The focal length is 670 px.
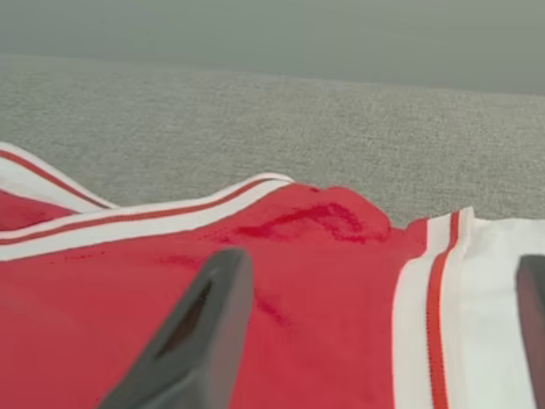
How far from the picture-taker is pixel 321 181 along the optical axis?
274mm

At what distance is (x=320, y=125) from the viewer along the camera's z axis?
1.060 feet

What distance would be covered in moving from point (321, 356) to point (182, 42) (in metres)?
0.50

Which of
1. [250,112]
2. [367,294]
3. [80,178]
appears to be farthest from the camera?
[250,112]

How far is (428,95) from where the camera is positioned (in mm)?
356

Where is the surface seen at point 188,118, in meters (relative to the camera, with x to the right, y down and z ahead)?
(-0.039, -0.041, 0.330)

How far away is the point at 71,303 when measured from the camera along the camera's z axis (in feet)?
0.59

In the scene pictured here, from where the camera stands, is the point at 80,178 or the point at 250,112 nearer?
the point at 80,178

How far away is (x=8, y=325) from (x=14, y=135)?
17.1 centimetres

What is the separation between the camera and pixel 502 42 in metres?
0.53

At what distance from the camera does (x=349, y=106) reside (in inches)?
13.46

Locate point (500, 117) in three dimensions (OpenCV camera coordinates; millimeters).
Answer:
(117, -44, 331)

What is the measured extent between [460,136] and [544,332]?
9.21 inches

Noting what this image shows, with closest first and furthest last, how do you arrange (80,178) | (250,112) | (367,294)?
1. (367,294)
2. (80,178)
3. (250,112)

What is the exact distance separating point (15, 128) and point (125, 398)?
0.886 ft

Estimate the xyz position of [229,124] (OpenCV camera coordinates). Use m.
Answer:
(-0.020, -0.038, 0.324)

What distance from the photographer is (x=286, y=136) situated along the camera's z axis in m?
0.31

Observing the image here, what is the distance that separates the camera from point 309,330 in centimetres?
17.6

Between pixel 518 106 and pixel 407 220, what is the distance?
5.30 inches

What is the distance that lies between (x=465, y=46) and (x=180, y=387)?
1.681 feet

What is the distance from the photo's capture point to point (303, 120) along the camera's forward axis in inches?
12.96
